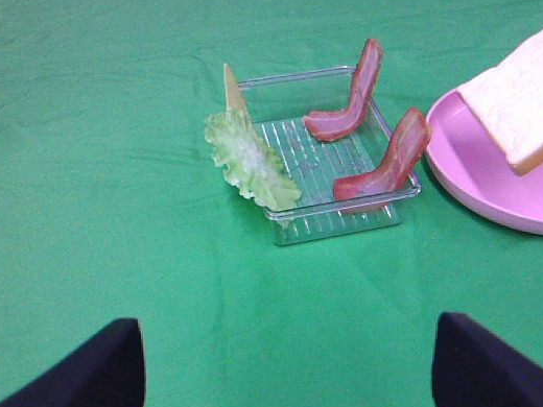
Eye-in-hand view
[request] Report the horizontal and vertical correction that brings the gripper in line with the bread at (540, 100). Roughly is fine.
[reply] 199 mm right, 14 mm up
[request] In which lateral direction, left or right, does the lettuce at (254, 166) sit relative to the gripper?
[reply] left
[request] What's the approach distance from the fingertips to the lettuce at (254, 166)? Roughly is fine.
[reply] about 318 mm
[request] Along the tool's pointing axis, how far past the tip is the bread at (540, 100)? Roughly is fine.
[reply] about 300 mm
